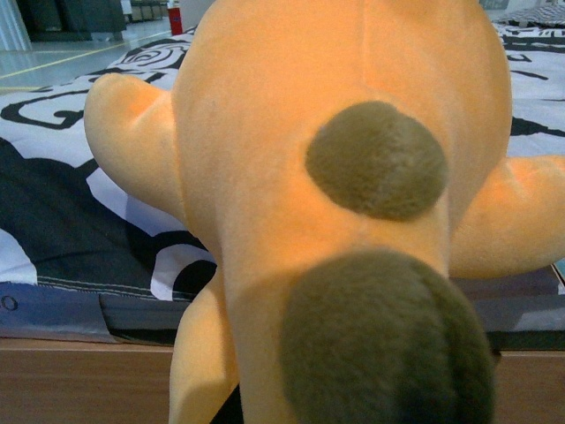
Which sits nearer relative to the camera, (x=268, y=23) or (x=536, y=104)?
(x=268, y=23)

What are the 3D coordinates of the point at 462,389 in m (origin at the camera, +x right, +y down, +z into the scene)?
(0.025, 0.024, 0.048)

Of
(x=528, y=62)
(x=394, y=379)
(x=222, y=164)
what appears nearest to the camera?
(x=394, y=379)

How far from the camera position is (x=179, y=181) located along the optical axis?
106mm

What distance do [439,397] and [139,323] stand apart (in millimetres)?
228

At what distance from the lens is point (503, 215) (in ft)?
0.351

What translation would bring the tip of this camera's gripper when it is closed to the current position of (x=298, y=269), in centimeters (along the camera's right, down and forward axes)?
(-0.5, -1.3, -4.1)

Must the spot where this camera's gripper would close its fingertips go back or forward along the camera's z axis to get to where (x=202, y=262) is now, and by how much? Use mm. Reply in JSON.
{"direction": "forward", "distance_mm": 102}

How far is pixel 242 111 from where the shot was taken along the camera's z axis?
0.262 ft

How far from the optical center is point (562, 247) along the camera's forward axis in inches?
4.41

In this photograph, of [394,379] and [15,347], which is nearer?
[394,379]

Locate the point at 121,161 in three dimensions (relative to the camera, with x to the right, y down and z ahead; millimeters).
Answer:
(-53, -18, 116)

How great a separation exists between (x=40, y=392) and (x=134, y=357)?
0.285 feet

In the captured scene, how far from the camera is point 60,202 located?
200 mm

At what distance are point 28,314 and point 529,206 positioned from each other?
28.1cm

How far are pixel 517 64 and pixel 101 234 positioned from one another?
0.580 meters

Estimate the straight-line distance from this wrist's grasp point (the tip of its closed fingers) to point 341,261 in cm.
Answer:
4.7

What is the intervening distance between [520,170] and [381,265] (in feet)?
0.294

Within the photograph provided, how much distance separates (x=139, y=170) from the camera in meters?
0.112

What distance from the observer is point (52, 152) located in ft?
0.708

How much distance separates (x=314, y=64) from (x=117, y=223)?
0.536 feet

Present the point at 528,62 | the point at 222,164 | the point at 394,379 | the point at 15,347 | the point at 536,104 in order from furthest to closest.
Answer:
the point at 528,62 → the point at 536,104 → the point at 15,347 → the point at 222,164 → the point at 394,379

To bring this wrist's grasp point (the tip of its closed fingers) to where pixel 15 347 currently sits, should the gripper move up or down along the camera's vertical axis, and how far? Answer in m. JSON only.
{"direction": "down", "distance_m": 0.071}

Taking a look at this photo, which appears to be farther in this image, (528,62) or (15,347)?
(528,62)

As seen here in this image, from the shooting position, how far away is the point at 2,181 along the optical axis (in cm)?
20.3

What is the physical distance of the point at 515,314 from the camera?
22.5cm

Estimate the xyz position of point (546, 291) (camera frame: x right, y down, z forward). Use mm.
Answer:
(163, 47, 214)
